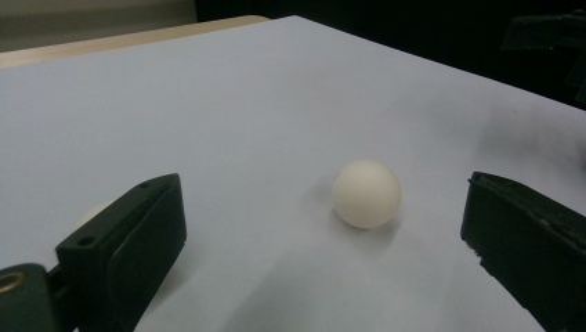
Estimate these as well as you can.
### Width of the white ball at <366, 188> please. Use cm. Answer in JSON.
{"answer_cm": 4}

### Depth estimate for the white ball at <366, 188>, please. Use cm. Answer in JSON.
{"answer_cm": 16}

